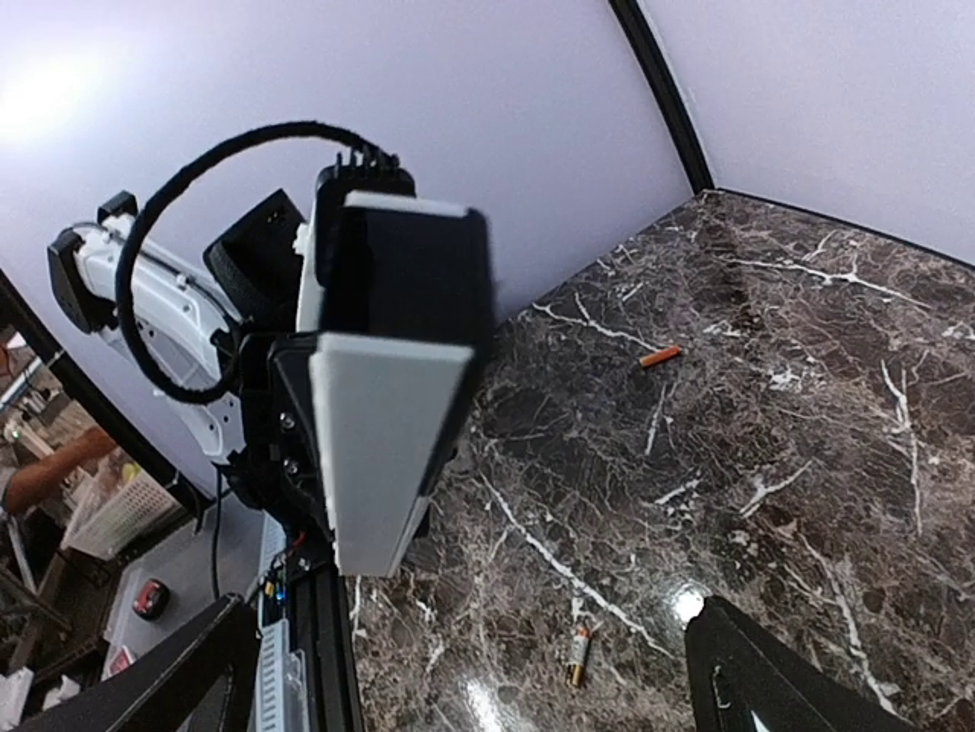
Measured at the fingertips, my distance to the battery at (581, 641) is 0.28 meters.
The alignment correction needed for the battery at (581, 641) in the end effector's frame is 0.07 meters to the right and 0.23 meters down.
